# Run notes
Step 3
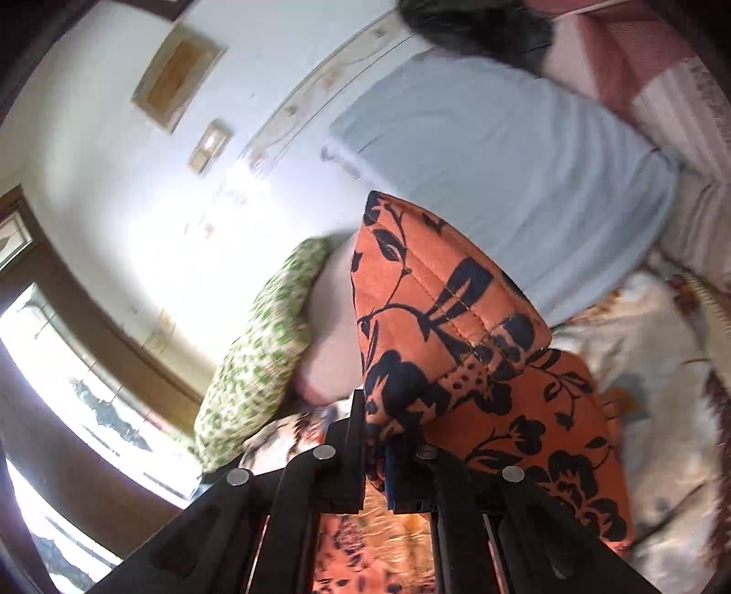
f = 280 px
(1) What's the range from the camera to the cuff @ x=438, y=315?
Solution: About 90 mm.
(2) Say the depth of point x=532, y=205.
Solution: About 258 mm.
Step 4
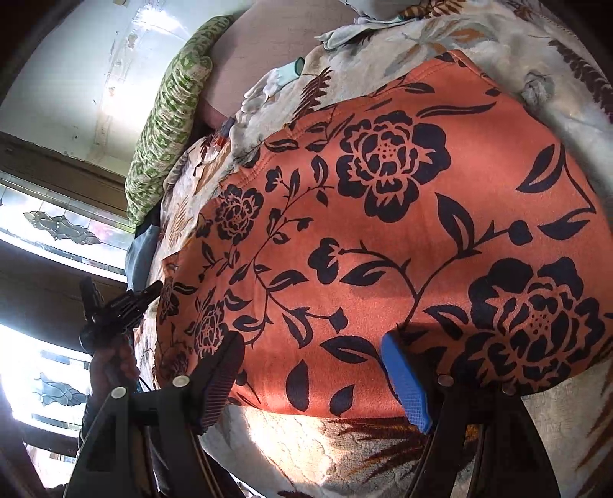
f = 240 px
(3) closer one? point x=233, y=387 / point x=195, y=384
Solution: Point x=195, y=384.
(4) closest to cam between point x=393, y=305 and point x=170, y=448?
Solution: Point x=170, y=448.
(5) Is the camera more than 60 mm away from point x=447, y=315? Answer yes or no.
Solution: Yes.
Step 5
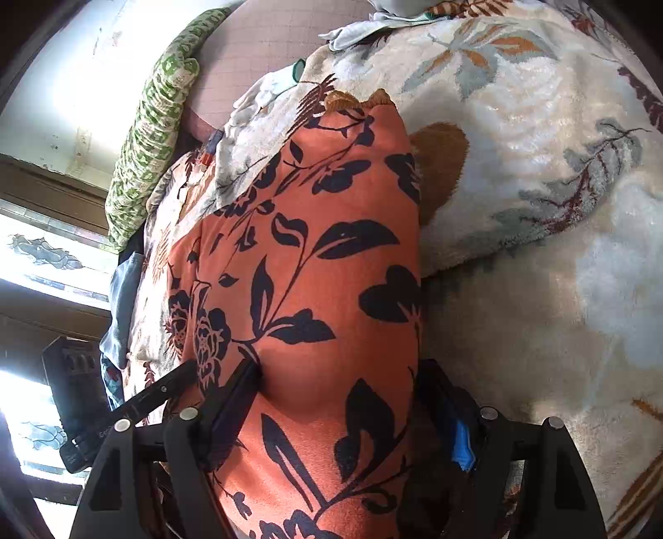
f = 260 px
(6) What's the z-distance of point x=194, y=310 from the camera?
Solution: About 178 mm.
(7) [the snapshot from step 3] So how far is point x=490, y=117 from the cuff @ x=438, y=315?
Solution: About 377 mm.
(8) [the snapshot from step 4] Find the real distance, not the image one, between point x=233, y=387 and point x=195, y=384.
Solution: About 105 mm.
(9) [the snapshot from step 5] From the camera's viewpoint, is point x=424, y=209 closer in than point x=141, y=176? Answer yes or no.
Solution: Yes.
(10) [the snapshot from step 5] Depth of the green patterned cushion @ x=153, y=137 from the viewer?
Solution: About 388 mm.
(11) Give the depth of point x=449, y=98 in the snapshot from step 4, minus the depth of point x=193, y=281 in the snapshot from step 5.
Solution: -92 mm.
